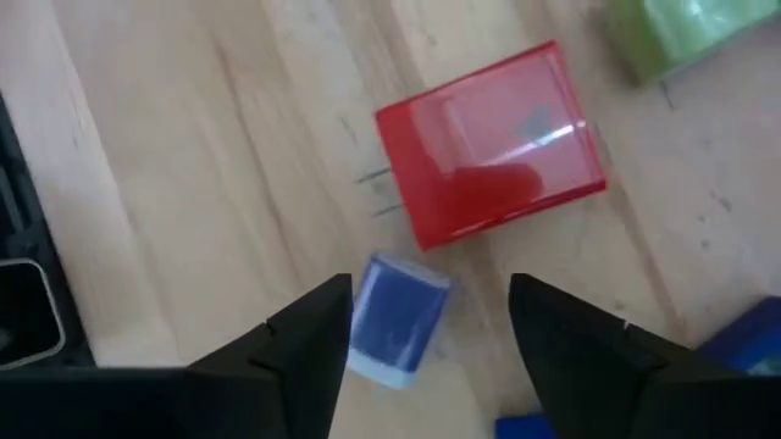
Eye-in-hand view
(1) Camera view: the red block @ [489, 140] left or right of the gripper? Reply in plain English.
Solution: The red block @ [489, 140] lies to the gripper's right.
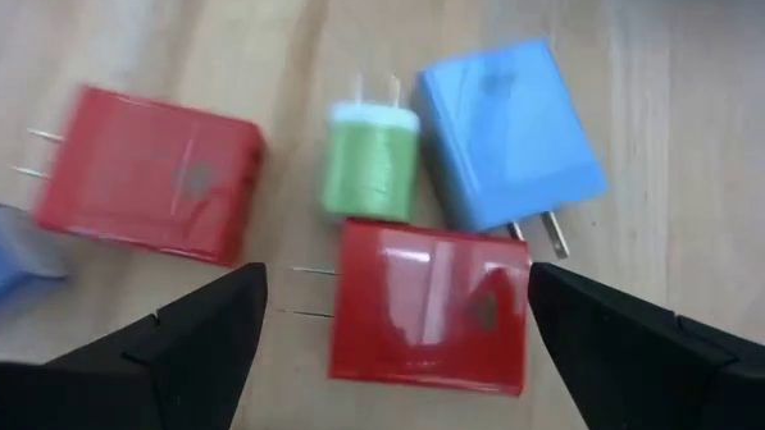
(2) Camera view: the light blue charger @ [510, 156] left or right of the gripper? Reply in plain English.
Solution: The light blue charger @ [510, 156] lies to the gripper's right.
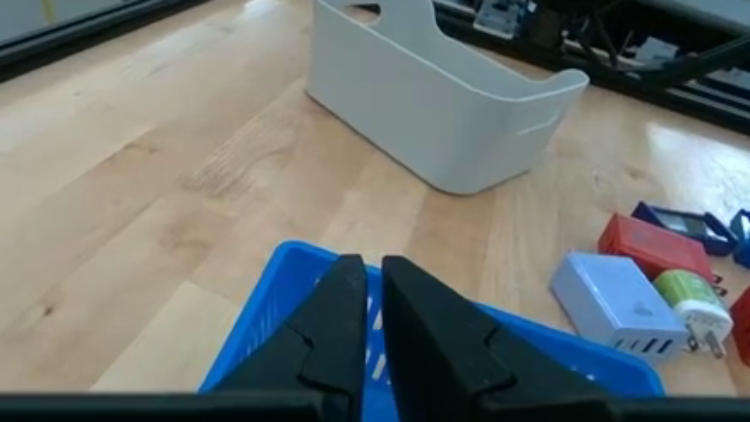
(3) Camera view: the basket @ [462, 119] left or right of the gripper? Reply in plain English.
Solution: The basket @ [462, 119] lies to the gripper's right.
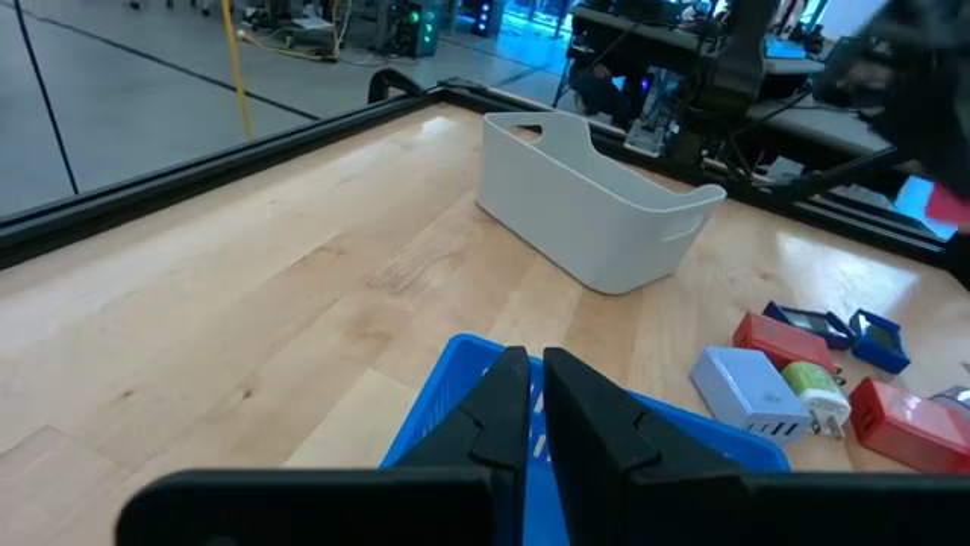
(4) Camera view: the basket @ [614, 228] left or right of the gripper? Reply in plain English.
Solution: The basket @ [614, 228] lies to the gripper's right.
